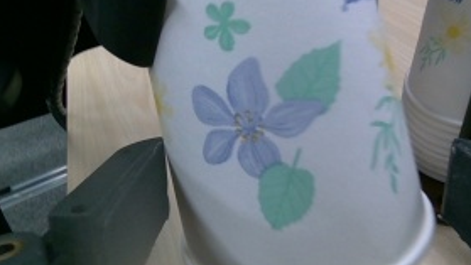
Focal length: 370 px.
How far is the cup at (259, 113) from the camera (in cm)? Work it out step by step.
Real size ≈ 4.9 cm
Endpoints: (164, 131), (388, 90)
Size in pixels = √((388 - 164)² + (131 - 90)²) = 228 px
Distance from the camera = focal length × real size / size in pixels = 370 × 4.9 / 228 = 8.0 cm
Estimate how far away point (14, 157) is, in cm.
137.3
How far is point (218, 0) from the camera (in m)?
0.07
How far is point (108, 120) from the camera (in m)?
0.32
